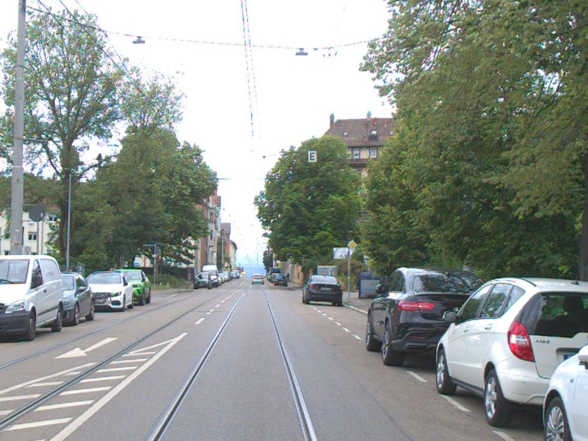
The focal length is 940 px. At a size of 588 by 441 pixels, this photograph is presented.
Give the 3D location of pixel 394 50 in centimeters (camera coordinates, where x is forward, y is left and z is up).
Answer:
(1868, -196, 315)

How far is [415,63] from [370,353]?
536 cm

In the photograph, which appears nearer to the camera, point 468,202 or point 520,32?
point 520,32

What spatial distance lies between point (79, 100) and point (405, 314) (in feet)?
185

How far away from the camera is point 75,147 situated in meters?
67.5

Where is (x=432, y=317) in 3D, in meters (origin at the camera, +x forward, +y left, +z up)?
(15.66, -2.28, -1.54)

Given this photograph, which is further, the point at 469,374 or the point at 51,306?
the point at 51,306

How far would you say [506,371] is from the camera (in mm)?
10193

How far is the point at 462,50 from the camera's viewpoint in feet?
57.6

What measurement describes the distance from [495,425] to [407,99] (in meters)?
9.18

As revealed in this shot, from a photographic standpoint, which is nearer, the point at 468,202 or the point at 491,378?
the point at 491,378

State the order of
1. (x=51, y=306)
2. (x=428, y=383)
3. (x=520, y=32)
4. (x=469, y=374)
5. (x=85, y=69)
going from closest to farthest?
1. (x=469, y=374)
2. (x=520, y=32)
3. (x=428, y=383)
4. (x=51, y=306)
5. (x=85, y=69)

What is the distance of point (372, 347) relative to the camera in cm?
1932

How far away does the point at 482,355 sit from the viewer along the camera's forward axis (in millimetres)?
11176

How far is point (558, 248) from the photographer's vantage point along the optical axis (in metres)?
28.5

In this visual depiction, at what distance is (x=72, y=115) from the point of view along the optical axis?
69.6 metres

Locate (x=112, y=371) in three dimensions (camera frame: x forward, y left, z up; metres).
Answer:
(13.67, 2.68, -2.14)

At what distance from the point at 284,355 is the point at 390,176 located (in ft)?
94.9

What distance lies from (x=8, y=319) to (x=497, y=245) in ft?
55.0

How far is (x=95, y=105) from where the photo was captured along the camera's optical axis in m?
72.5

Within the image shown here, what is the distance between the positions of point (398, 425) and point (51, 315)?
47.0ft

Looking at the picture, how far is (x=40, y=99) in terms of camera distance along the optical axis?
67.4m

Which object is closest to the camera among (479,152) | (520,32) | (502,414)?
(502,414)
